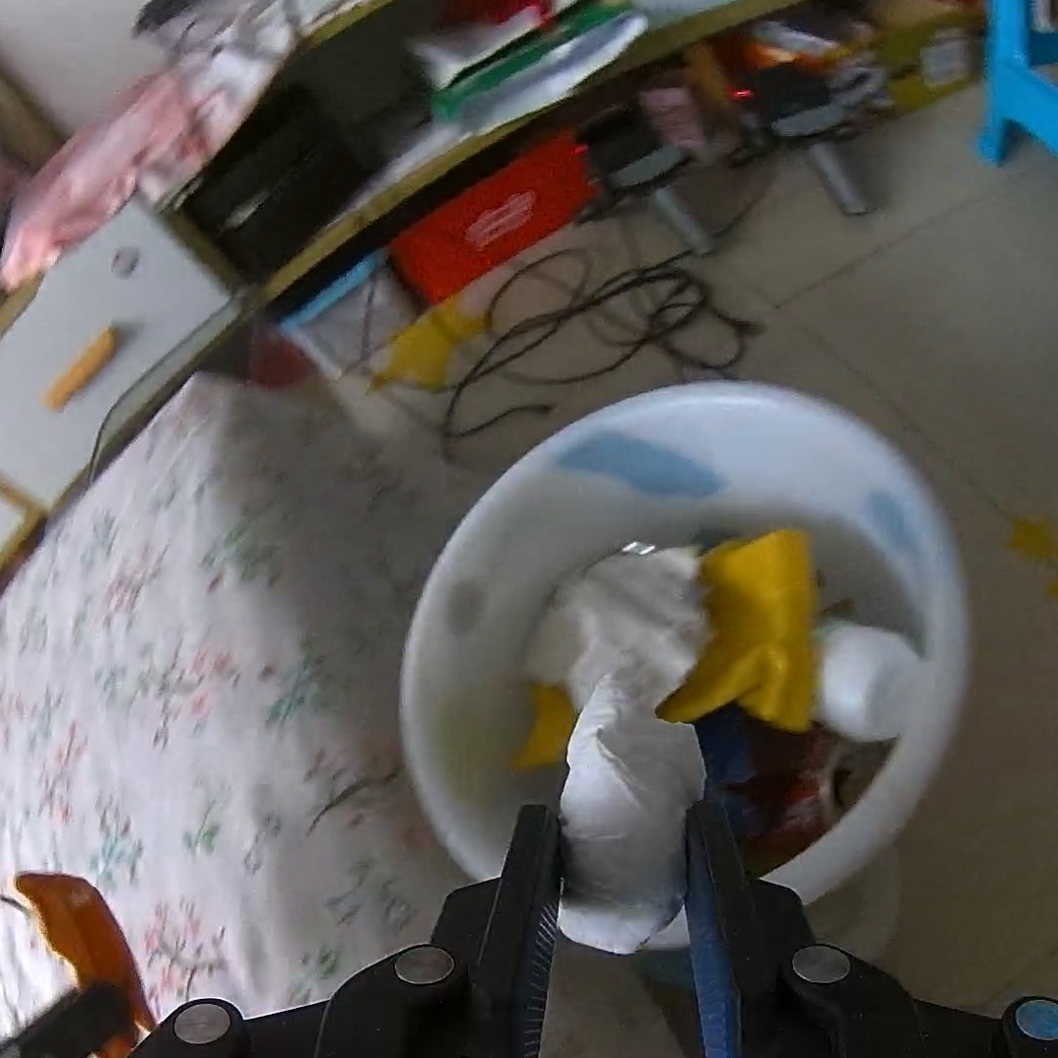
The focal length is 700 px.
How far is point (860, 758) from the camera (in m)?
0.235
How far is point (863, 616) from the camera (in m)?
0.256
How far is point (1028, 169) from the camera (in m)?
0.635
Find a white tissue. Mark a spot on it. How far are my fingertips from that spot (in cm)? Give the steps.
Where the fingertips would meet: at (625, 817), depth ~ 12.9 cm
White tissue: at (638, 771), depth ~ 11.2 cm
Ahead = object depth - fingertip depth = 11.2 - 12.9 = -1.7 cm
Right of the fingertips ~ 0.2 cm
Down from the fingertips ~ -1.3 cm
Distance = sqrt(ahead**2 + right**2 + down**2) = sqrt((-1.7)**2 + 0.2**2 + (-1.3)**2) = 2.1 cm
